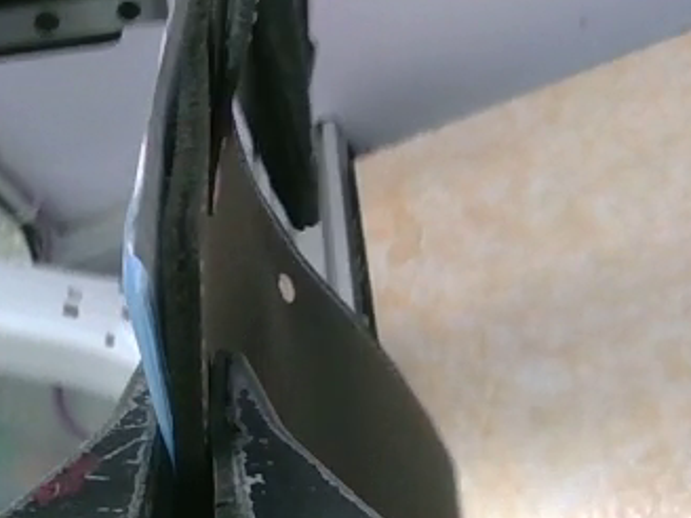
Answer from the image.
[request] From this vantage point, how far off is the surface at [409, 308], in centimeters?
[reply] 63.9 centimeters.
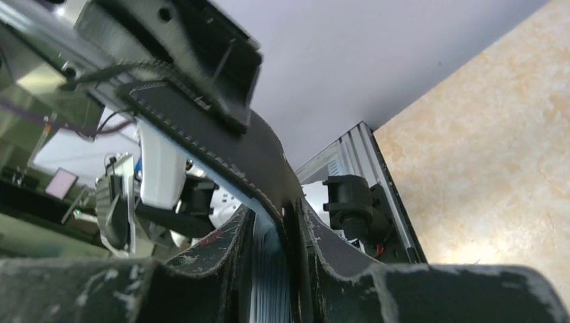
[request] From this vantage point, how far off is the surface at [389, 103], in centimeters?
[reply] 71.3 centimeters.
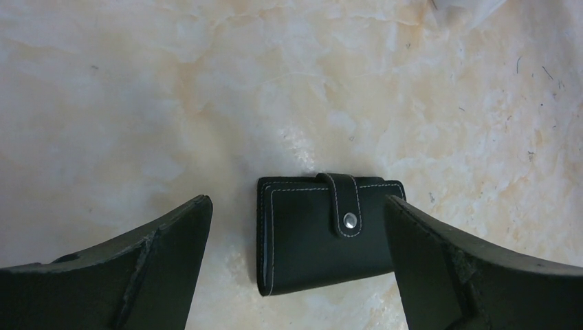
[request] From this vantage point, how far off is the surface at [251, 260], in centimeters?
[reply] 19.8 centimeters.
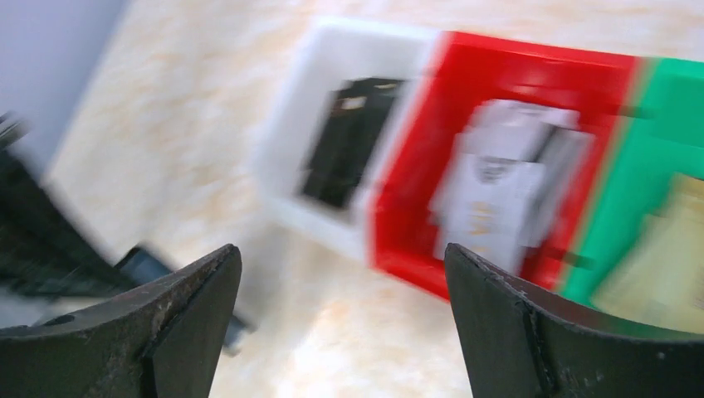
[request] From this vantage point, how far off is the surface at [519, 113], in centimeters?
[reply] 27.6 centimeters.
